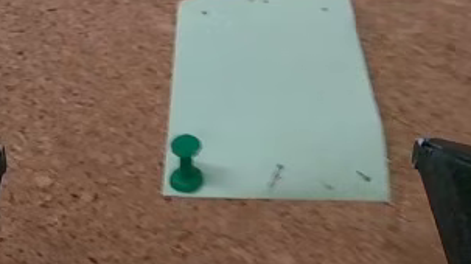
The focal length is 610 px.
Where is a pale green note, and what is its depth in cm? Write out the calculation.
Position in the image: (269, 84)
Opposite edges: (172, 90), (372, 95)
Size in the image = √((372 − 172)² + (95 − 90)²) = 200 px
Real size ≈ 5.4 cm
Distance = focal length × real size / size in the image = 610 × 5.4 / 200 = 16.5 cm
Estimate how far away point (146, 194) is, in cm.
14.0
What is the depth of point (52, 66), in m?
0.173
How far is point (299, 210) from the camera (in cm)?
13.6
